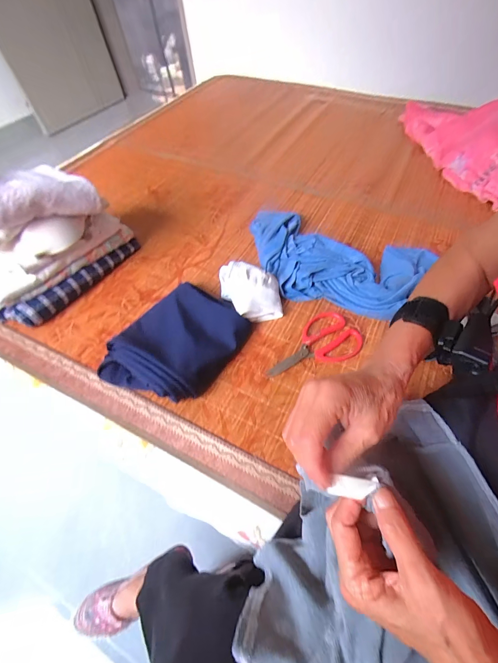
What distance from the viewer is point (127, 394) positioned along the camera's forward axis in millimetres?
492

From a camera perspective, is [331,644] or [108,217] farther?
[108,217]

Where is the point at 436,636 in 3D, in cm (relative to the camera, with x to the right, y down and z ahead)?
(10.7, 17.3, 15.0)

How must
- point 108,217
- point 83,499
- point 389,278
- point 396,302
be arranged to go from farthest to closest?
1. point 83,499
2. point 108,217
3. point 389,278
4. point 396,302

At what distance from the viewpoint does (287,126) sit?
3.481 ft

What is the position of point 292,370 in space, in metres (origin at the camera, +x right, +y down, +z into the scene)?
(0.079, 0.069, 0.501)

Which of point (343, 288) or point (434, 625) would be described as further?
point (343, 288)

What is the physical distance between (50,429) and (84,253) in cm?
78.3

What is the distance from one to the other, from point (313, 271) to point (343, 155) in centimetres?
56.7

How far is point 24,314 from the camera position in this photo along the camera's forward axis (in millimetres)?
572

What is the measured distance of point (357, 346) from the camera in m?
0.518

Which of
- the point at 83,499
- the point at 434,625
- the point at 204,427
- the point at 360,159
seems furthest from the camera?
the point at 83,499

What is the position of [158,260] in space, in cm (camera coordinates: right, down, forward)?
(-20.7, -16.4, 70.1)

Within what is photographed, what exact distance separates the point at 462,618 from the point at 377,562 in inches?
2.27

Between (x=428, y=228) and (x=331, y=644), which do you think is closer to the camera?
(x=331, y=644)

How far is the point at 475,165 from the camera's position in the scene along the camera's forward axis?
0.730 m

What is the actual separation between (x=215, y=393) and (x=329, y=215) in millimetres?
556

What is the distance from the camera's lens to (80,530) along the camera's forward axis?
97.2 centimetres

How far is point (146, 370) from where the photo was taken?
45.1 cm

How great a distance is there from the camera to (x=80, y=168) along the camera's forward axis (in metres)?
1.015

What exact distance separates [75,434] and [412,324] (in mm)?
1218

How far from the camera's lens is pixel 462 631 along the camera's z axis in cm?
14.6

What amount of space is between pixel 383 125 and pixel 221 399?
111.6cm
